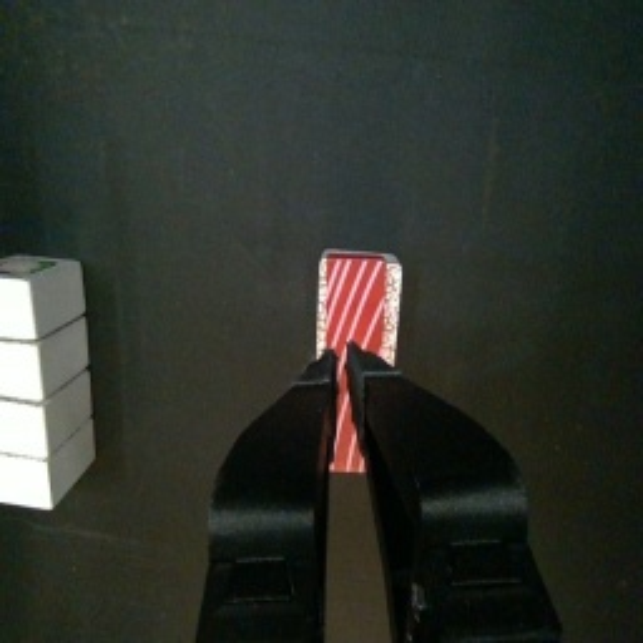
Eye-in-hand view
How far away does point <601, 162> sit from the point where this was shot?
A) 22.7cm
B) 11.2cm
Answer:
A
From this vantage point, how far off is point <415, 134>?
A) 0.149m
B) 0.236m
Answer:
B
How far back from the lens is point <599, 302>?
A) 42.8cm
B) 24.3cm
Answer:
B
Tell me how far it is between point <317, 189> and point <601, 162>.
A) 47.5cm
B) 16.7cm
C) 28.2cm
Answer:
B
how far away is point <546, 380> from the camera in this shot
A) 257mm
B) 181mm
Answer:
A
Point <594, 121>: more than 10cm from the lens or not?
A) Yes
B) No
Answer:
A
